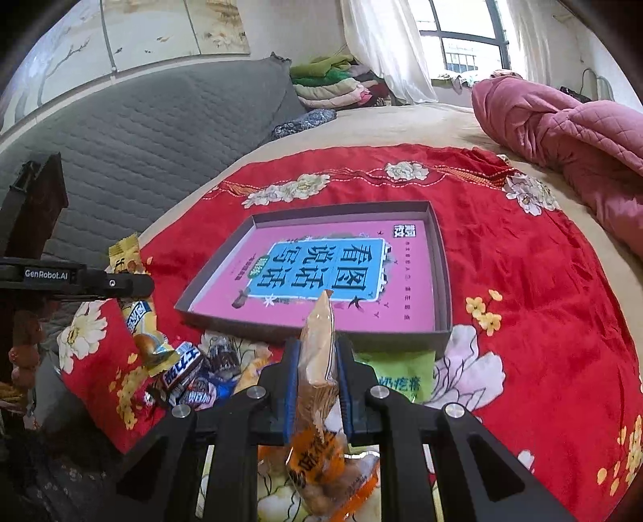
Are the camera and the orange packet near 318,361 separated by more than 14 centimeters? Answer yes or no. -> no
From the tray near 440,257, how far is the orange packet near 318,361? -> approximately 19.6 centimeters
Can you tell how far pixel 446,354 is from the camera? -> approximately 18.2 centimeters
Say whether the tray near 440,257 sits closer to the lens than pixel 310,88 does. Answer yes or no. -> yes
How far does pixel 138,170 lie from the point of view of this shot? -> approximately 57.9 centimeters
